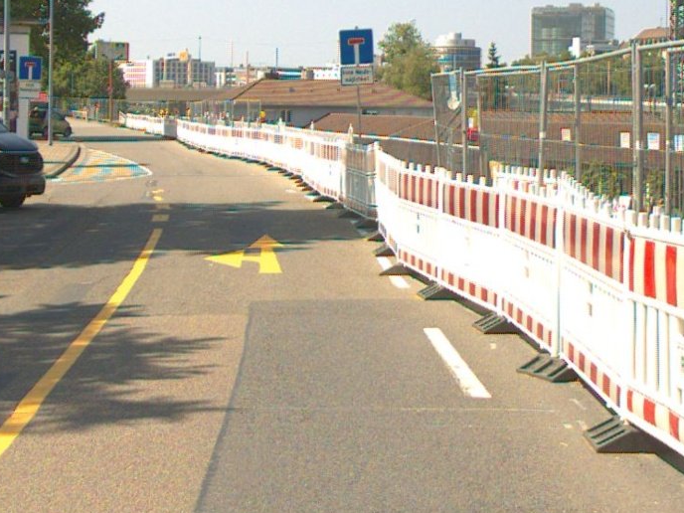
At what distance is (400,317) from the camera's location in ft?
43.0

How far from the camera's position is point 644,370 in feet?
25.5

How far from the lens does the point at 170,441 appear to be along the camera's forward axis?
788 cm

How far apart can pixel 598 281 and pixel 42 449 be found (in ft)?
10.5

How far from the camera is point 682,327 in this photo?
7.07 m

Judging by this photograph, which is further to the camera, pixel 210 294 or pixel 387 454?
pixel 210 294

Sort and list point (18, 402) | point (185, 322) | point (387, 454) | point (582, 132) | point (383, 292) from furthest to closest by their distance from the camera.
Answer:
point (383, 292), point (185, 322), point (582, 132), point (18, 402), point (387, 454)

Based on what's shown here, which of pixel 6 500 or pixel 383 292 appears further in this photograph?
pixel 383 292

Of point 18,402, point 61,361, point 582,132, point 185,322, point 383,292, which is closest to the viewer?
point 18,402

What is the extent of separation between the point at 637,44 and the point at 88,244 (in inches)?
486

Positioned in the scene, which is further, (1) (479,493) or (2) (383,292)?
(2) (383,292)

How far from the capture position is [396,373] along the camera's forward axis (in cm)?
1014

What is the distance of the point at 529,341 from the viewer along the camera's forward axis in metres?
11.7

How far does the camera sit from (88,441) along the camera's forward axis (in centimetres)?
794

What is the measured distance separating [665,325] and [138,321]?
6.38 metres

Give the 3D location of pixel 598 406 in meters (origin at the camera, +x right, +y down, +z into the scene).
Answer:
(1.43, 0.79, 8.99)

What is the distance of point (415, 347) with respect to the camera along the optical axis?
36.9ft

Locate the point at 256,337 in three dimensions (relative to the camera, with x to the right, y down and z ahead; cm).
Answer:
(-63, 56, 1178)

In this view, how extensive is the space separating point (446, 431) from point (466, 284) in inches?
210

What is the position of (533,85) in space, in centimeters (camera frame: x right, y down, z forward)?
(169, -144, 1408)

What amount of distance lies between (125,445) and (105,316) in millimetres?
5588

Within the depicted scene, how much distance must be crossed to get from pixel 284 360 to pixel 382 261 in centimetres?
718

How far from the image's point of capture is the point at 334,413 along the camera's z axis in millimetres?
8853
